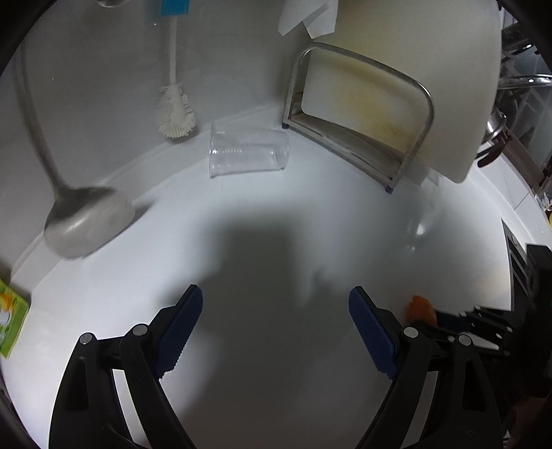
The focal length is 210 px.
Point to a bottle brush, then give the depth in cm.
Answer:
[176,114], 18.3 cm

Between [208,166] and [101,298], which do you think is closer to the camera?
[101,298]

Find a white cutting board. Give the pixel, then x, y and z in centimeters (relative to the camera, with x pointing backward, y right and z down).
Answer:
(390, 104), at (-21.1, 15.0, -16.6)

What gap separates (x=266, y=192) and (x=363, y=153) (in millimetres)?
168

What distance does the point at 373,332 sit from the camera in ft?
0.257

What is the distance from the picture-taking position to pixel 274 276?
0.188 m

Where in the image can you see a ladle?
(79,221)

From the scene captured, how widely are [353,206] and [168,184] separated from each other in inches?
9.24

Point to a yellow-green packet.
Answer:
[10,321]

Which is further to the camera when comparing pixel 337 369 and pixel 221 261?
pixel 221 261

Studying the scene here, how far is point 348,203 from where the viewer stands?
257 millimetres

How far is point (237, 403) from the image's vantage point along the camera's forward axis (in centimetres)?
12.0

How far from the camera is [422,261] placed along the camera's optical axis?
0.221 m

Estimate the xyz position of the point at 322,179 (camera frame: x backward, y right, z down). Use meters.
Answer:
(-0.278, 0.064, -0.070)

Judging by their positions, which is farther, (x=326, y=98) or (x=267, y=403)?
(x=326, y=98)

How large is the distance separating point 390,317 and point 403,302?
0.142 m

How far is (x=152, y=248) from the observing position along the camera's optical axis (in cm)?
18.6

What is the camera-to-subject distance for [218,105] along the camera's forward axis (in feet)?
0.769

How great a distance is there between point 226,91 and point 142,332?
0.904 ft

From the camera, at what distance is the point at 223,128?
26.5 centimetres

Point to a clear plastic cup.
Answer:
[247, 152]

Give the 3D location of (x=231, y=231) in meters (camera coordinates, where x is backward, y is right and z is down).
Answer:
(-0.210, -0.044, 0.001)
